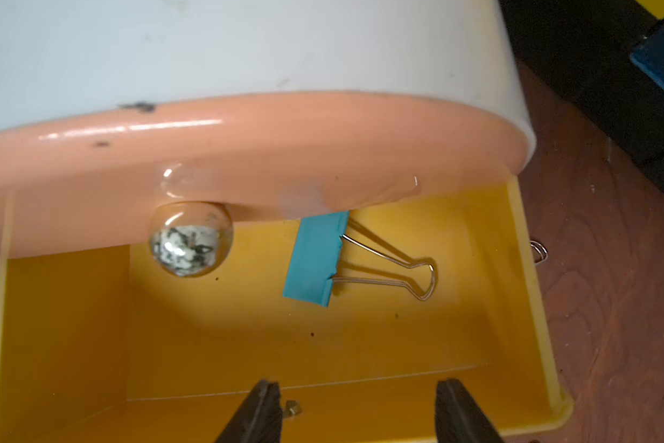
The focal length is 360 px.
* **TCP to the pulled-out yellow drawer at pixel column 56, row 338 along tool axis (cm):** 6
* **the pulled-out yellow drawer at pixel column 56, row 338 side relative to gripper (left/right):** left
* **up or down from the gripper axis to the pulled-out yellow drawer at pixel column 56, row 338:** down
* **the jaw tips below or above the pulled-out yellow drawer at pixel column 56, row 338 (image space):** below
